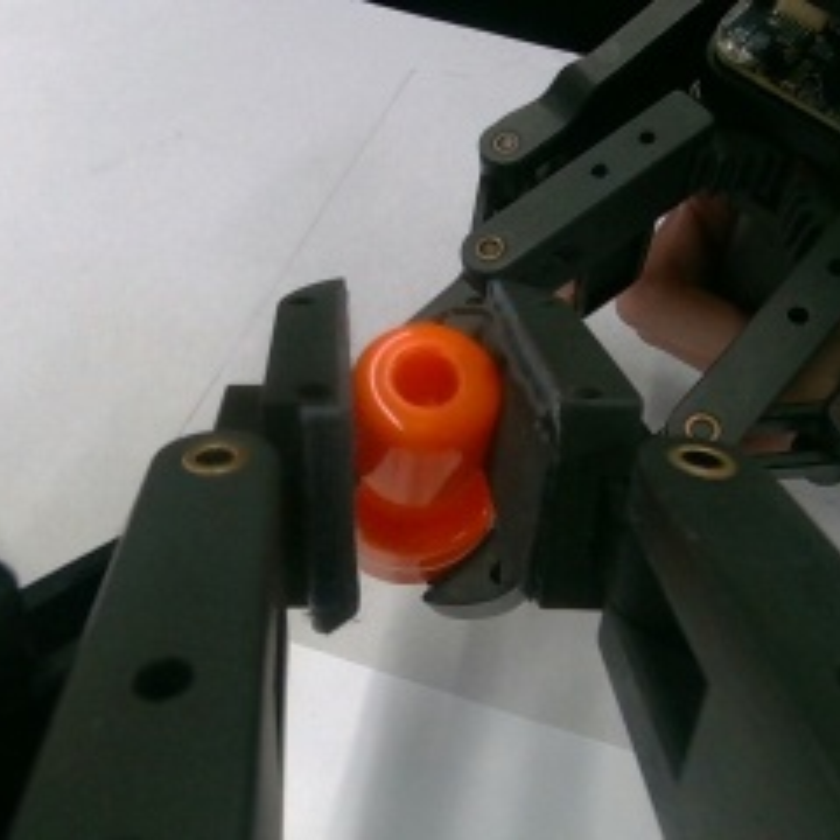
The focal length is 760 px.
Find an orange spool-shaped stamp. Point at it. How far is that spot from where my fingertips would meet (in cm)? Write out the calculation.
Where the fingertips would meet: at (397, 387), depth ~ 10.8 cm
Orange spool-shaped stamp: at (428, 393), depth ~ 10.1 cm
Ahead = object depth - fingertip depth = 10.1 - 10.8 = -0.7 cm
Right of the fingertips ~ 0.4 cm
Down from the fingertips ~ 0.1 cm
Total distance = sqrt(ahead**2 + right**2 + down**2) = sqrt((-0.7)**2 + 0.4**2 + 0.1**2) = 0.8 cm
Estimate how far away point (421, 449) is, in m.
0.094
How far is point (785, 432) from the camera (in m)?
0.117
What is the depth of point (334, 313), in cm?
9.5
